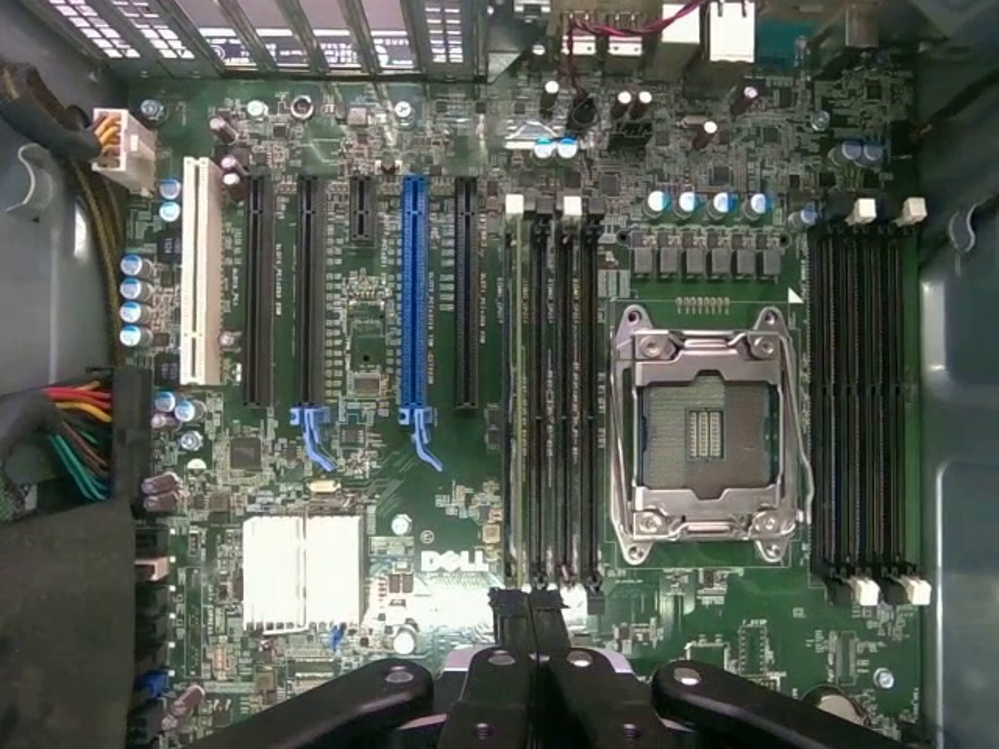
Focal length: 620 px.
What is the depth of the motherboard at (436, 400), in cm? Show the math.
Actual span ≈ 30.6 cm
Opposite edges: (156, 405), (916, 393)
Apparent span = √((916 − 156)² + (405 − 393)²) = 760 px
Depth = focal length × actual span / apparent span = 620 × 30.6 / 760 = 25.0 cm
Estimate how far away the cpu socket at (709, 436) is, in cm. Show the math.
Actual span ≈ 8.4 cm
Opposite edges: (708, 332), (711, 541)
Apparent span = √((711 − 708)² + (541 − 332)²) = 209 px
Depth = focal length × actual span / apparent span = 620 × 8.4 / 209 = 24.9 cm
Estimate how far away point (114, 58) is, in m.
0.232
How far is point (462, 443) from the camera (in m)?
0.247
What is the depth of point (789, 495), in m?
0.247
